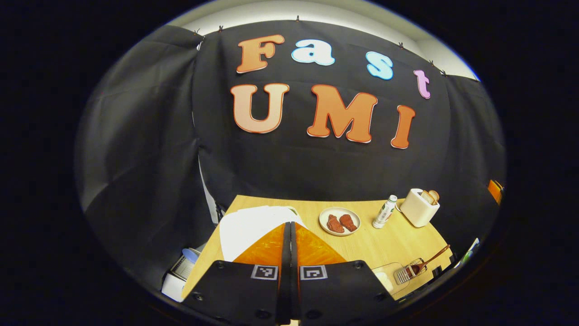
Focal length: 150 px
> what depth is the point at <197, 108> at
27.9 inches
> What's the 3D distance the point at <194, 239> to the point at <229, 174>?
25.7 inches
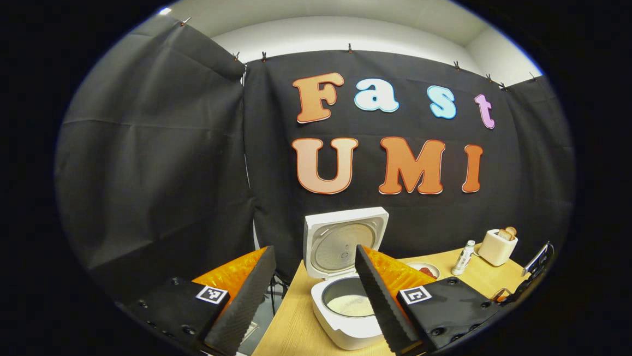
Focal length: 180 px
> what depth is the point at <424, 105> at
28.6 inches
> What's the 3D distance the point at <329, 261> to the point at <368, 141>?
24.7 inches
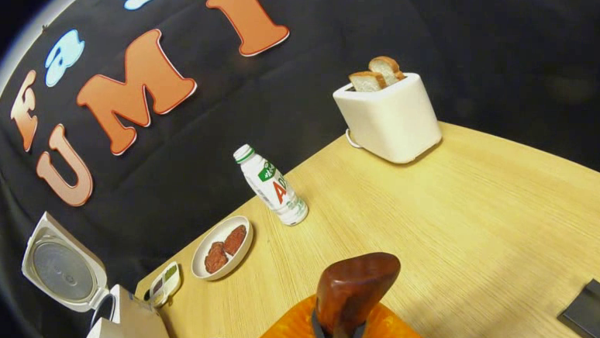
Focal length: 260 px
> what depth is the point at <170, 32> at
21.8 inches
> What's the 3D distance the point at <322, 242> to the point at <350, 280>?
12.6 inches
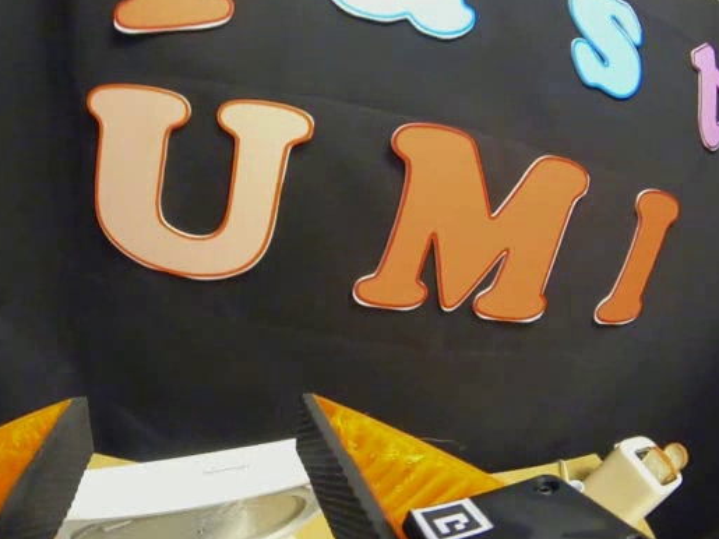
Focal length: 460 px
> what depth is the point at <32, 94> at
19.8 inches
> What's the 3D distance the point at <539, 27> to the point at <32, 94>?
33.3 inches
